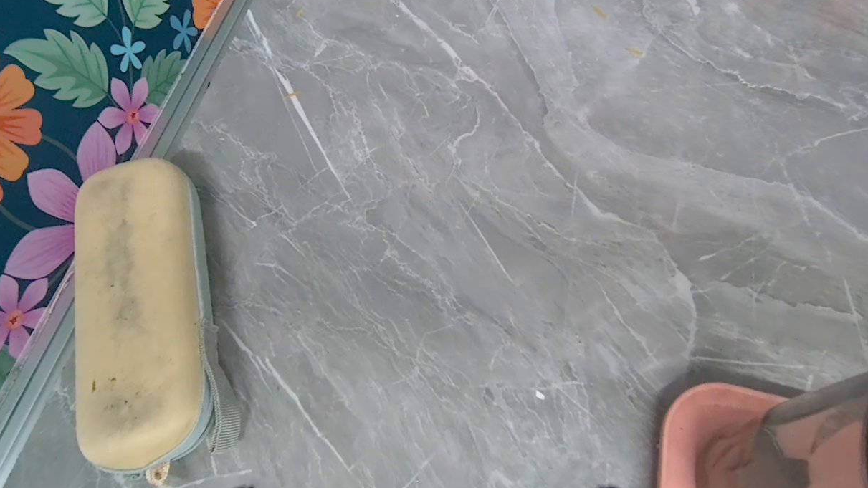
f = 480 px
how long the beige oblong case in real life
Use a full sentence. The longest visible dimension of the beige oblong case is 0.173 m.
